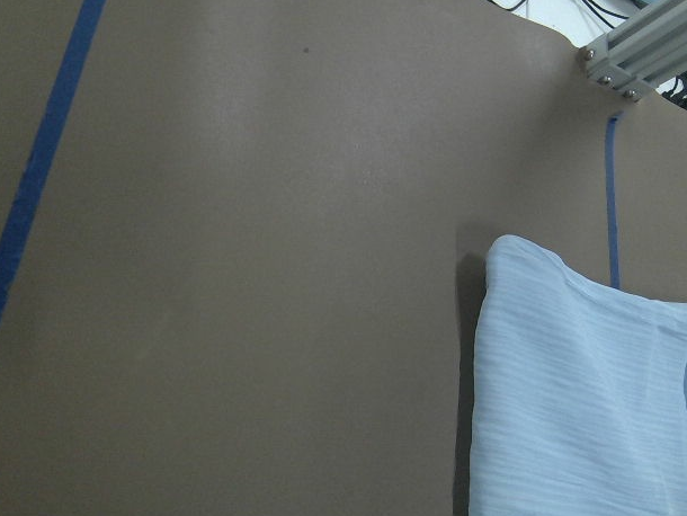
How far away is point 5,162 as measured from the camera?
0.243m

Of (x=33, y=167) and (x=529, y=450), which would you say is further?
(x=529, y=450)

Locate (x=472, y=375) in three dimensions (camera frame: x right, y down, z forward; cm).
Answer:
(8.2, 7.5, 33.1)

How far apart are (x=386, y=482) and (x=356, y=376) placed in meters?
0.059

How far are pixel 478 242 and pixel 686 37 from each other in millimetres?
238

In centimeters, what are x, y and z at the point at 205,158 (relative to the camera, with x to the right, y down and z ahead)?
(-7.5, -5.5, 28.7)

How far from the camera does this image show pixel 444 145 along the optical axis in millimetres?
367

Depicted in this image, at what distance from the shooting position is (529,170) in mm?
398

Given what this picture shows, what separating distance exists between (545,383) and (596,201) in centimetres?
17.3

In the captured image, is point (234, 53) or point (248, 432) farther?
point (234, 53)

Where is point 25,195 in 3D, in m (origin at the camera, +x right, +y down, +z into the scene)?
(-0.148, -0.029, 0.243)

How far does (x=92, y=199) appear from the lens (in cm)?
25.6

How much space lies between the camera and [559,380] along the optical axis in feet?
1.110

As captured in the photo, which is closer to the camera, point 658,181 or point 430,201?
point 430,201

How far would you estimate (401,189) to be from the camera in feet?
1.119

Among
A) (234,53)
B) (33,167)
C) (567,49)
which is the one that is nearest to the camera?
(33,167)

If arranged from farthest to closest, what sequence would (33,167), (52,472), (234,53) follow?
(234,53), (33,167), (52,472)

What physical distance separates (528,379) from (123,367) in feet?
0.778

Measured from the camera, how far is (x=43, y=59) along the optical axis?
0.263m

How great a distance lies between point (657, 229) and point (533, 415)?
0.759ft

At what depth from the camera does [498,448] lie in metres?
0.309

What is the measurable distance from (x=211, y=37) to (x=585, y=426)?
0.337 m

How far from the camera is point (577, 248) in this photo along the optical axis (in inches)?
15.83
